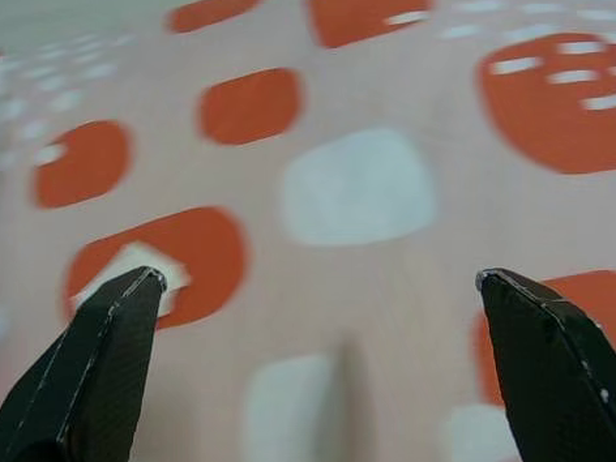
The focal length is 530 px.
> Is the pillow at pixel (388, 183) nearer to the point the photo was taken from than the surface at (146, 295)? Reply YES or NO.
NO
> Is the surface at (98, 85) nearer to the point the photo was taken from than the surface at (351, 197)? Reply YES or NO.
NO
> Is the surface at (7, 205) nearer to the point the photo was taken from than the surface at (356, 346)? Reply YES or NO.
NO
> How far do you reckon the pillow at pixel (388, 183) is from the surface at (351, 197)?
Roughly 1.5 cm
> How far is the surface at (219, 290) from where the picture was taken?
Roughly 19.9 cm
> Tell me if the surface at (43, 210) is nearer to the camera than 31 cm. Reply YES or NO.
YES
